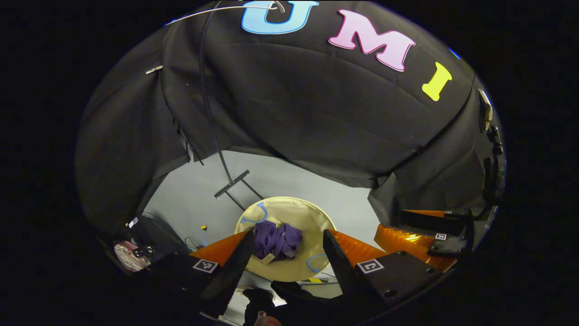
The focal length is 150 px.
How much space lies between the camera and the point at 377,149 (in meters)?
0.735

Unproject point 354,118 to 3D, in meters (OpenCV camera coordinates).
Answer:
(0.321, -0.264, 0.619)

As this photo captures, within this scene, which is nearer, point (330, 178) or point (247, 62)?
point (247, 62)

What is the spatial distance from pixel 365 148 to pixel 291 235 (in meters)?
0.675

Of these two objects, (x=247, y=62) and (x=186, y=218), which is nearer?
(x=247, y=62)

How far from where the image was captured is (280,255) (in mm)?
567

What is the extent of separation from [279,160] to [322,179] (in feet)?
1.090

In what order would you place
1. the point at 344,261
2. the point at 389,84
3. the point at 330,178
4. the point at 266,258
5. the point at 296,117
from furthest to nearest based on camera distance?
the point at 330,178, the point at 296,117, the point at 266,258, the point at 389,84, the point at 344,261

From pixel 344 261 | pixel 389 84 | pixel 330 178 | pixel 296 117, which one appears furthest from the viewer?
pixel 330 178

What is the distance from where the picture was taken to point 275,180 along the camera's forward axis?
36.11 inches

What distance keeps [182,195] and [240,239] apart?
971 mm

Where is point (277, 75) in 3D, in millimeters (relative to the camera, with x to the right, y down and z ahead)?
(-52, -448, 518)

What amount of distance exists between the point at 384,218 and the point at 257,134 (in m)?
1.069

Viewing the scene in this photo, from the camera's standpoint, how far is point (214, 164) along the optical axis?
0.968m

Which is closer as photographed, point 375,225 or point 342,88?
point 342,88

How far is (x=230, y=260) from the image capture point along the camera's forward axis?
0.087 metres

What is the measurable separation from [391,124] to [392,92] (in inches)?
8.06

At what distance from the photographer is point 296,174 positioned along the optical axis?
37.49 inches

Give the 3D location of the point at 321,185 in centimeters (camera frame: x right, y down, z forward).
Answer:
(21.6, 14.3, 92.5)

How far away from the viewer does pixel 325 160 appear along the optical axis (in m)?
0.895

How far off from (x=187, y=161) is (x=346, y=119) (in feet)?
3.820

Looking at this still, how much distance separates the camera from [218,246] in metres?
0.109

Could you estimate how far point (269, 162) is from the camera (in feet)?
3.252
